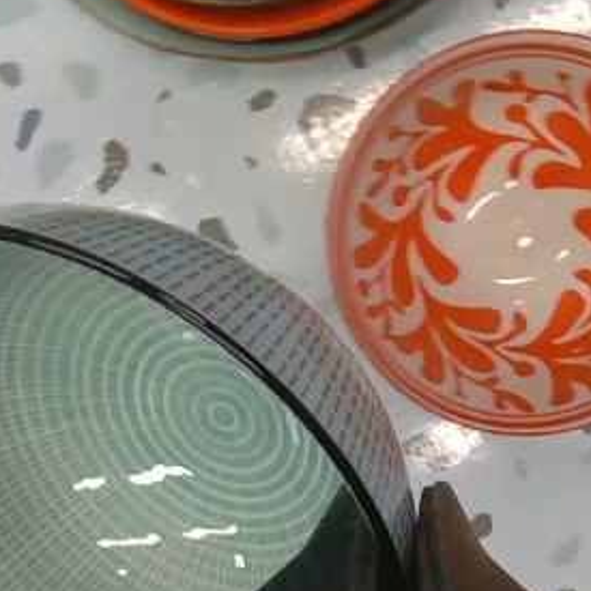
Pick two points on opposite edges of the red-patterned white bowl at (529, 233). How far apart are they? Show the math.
True size ≈ 11.4 cm
Edge pixels: (530, 31), (530, 433)
Size in the image = 433 - 31 = 402 px
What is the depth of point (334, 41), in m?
0.264
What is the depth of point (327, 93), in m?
0.293
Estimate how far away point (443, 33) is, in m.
0.285
